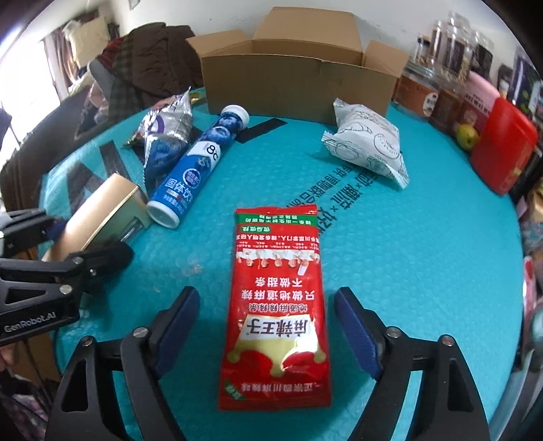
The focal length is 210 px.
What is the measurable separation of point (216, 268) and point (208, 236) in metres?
0.025

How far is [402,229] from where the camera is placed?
145mm

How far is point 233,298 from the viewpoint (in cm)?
11.1

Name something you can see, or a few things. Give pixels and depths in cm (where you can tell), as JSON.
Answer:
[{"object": "blue tube", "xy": [197, 166], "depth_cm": 15.2}, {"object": "green fruit", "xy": [466, 135]}, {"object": "red tin", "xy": [502, 149]}, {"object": "teal mat", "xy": [424, 254], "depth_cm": 13.1}, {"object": "open cardboard box", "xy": [298, 84], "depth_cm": 19.1}, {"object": "red snack packet", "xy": [276, 305], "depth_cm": 10.8}]

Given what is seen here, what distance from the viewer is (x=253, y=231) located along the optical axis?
13.3 centimetres

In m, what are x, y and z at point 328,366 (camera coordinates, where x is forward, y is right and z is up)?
(0.091, 0.032, -0.072)

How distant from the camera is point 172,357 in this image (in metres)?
0.069

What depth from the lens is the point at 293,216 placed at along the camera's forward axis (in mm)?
140

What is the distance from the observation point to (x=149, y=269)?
12.8 centimetres

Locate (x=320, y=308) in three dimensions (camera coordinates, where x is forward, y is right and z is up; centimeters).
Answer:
(10.8, 2.9, -4.3)

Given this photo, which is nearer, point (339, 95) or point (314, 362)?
point (314, 362)

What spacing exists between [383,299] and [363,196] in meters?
0.088

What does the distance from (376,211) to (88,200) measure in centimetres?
23.3

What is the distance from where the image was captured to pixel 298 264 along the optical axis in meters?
0.121

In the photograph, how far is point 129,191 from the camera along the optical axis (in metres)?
0.120

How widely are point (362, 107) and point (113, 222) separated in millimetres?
244

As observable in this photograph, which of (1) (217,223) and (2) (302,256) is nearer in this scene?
(2) (302,256)

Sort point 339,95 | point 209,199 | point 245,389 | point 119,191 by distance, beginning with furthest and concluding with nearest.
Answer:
point 339,95 > point 209,199 > point 119,191 > point 245,389
